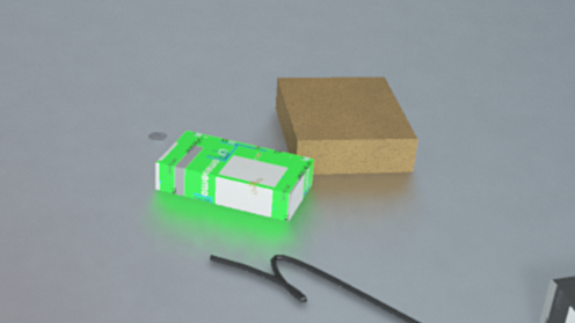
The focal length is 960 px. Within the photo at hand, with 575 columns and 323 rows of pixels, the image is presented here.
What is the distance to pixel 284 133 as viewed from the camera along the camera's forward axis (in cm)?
121.7

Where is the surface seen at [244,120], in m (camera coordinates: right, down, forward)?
(-0.057, -0.053, 1.256)

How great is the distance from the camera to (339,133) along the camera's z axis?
1.143 m

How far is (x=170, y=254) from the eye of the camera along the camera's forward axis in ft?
3.255

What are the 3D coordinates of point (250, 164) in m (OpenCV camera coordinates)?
(-0.041, 0.004, 1.088)

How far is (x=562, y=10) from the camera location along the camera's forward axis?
168.1 cm

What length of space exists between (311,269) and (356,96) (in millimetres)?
326

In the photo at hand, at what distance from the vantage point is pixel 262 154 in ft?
3.642

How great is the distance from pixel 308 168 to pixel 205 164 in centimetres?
11.8

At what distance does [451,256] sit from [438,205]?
10.0cm

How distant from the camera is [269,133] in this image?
1.230 m

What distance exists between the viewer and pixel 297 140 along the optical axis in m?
1.123

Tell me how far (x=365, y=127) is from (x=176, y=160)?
9.26 inches

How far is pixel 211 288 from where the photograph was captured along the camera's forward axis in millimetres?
946

